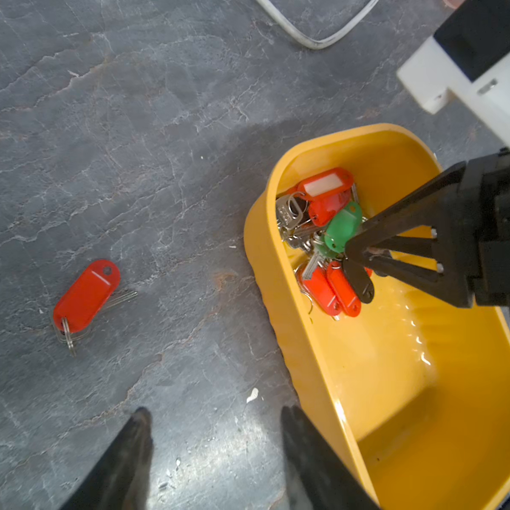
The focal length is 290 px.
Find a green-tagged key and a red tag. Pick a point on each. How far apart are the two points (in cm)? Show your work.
Green-tagged key: at (345, 224), depth ≈ 24.0 cm
Red tag: at (93, 287), depth ≈ 18.5 cm
Difference across the image ≈ 19.3 cm
Depth difference = 24.0 − 18.5 = 5.5 cm
Total distance = √(difference across the image² + depth difference²) = √(19.3² + 5.5²) = 20.1 cm
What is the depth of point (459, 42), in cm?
13.4
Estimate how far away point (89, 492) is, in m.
0.061
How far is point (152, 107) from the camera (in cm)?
22.4
